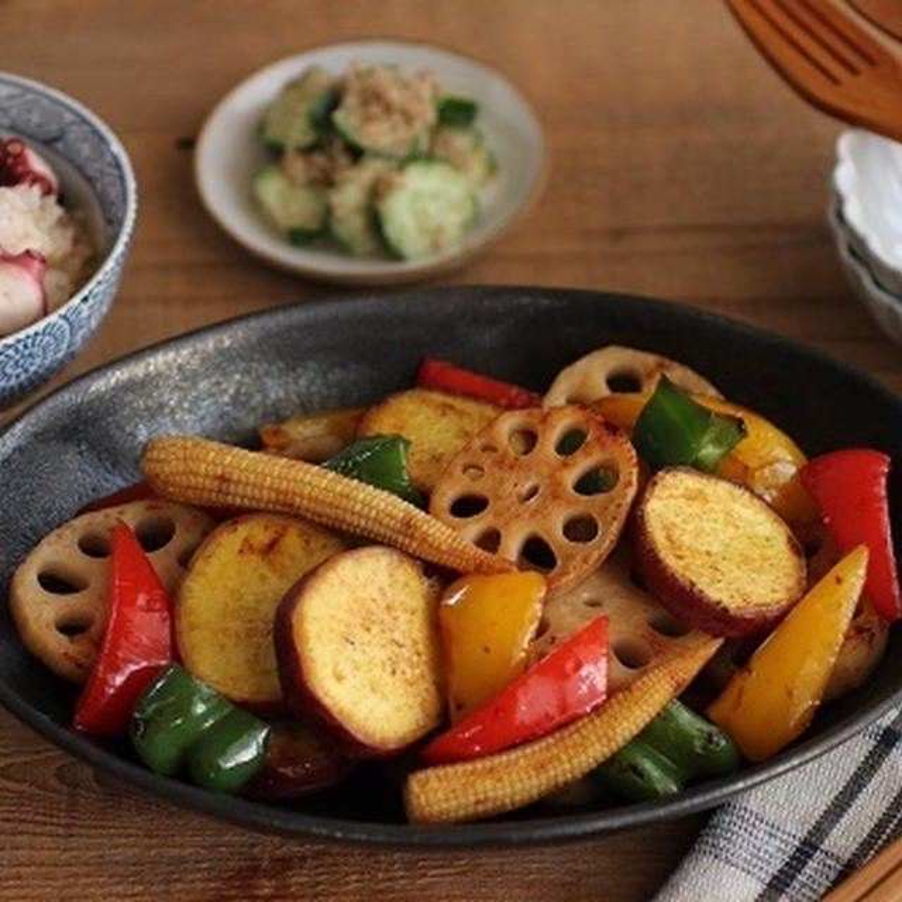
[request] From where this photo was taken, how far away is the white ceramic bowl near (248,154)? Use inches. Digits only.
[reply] 33
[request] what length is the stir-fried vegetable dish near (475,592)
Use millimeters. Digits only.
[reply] 202
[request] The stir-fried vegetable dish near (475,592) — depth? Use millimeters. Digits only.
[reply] 592
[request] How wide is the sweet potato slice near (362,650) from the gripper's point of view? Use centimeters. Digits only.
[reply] 5
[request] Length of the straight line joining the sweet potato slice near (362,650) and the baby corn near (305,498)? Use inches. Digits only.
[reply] 2
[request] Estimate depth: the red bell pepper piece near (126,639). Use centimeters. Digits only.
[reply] 59
